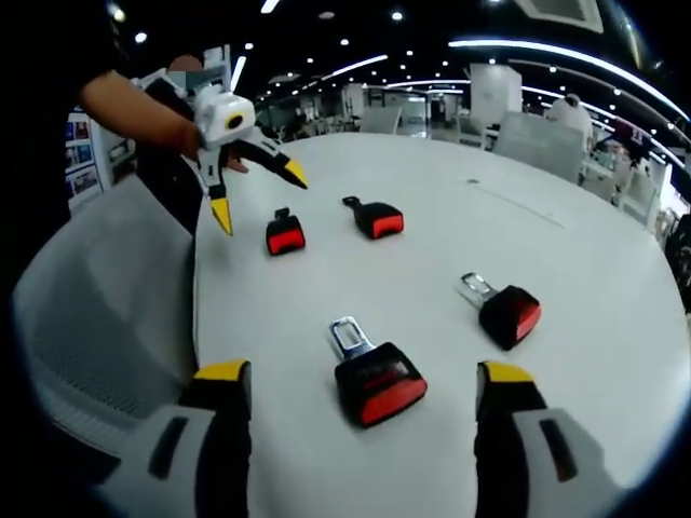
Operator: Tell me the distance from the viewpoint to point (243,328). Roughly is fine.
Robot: 0.19 metres
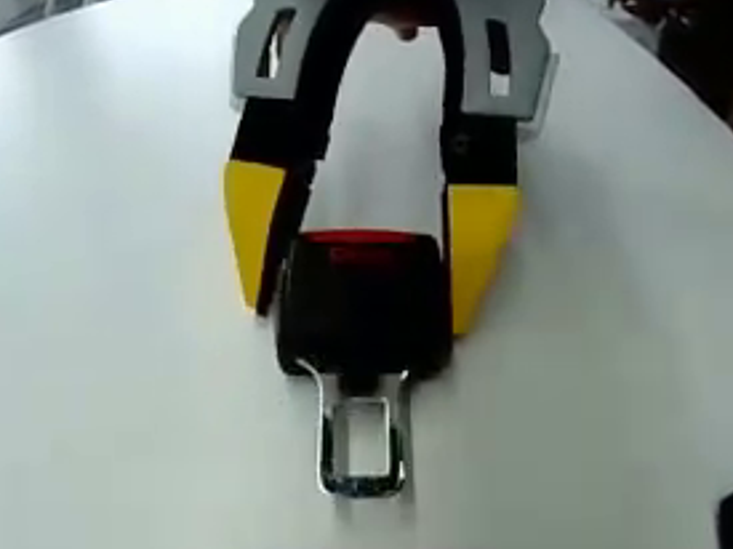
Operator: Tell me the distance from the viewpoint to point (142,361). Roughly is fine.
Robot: 0.17 metres
